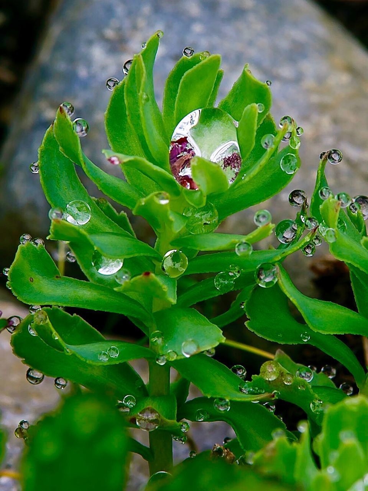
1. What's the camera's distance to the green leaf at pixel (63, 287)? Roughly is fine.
Roughly 125 mm
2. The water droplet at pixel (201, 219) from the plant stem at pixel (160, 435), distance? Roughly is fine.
Roughly 32 mm
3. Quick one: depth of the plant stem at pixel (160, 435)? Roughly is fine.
Roughly 128 mm
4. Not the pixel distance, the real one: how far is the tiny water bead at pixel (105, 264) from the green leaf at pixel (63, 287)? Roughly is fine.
Roughly 7 mm
